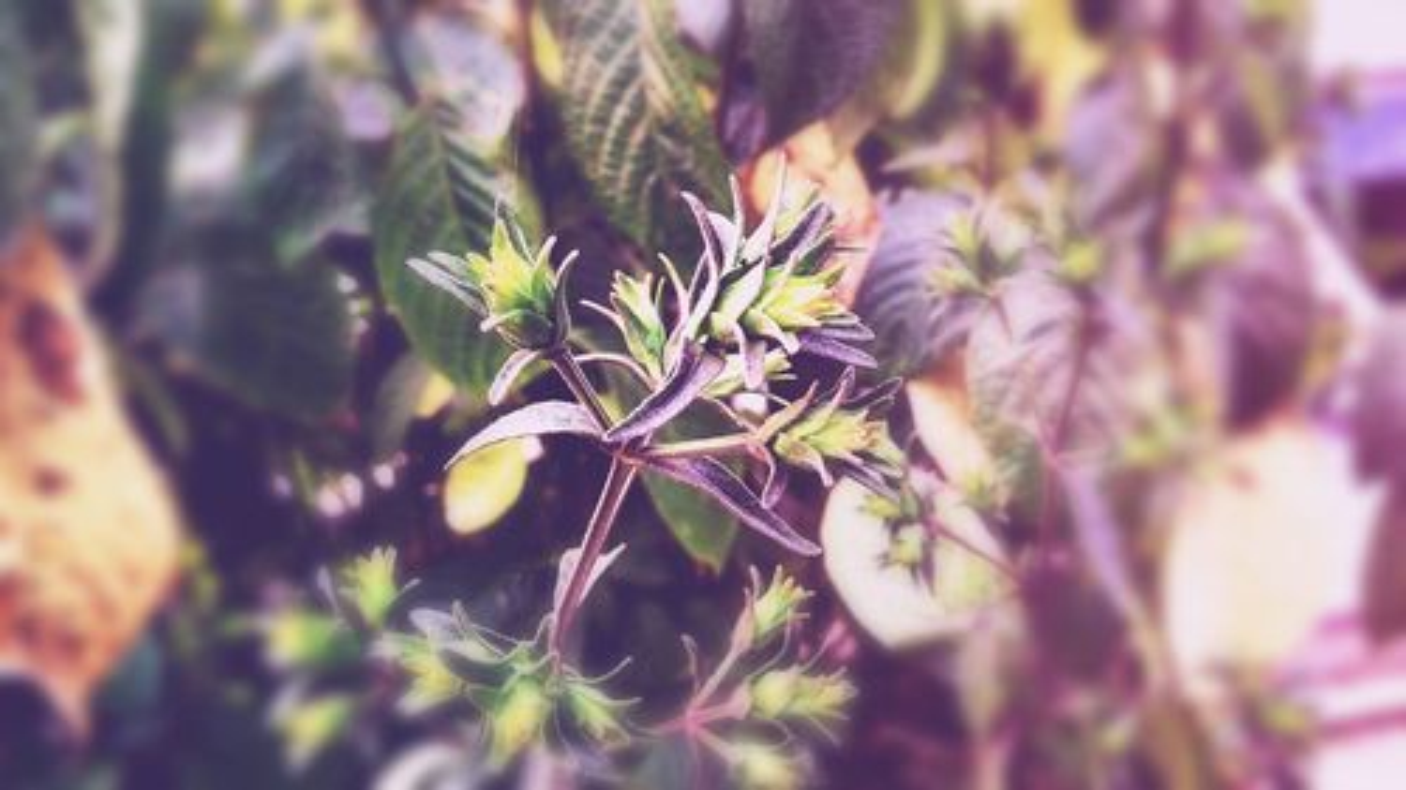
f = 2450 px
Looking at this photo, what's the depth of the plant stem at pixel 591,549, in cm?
31
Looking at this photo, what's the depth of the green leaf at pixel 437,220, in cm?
34
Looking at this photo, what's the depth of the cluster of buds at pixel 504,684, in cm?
30
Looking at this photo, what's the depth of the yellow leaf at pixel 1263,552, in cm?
47
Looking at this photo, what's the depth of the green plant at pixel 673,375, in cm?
28
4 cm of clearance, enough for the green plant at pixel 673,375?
Nope.
